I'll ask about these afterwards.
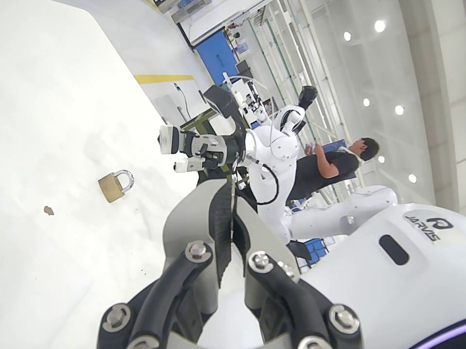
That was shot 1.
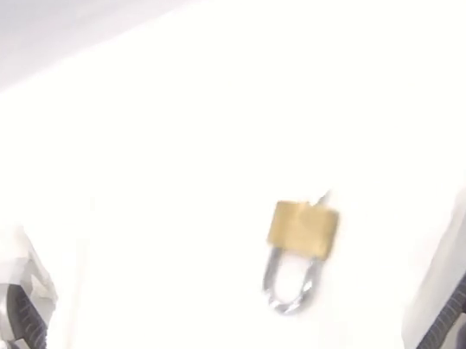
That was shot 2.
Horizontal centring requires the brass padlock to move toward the left.
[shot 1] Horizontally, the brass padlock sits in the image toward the left.
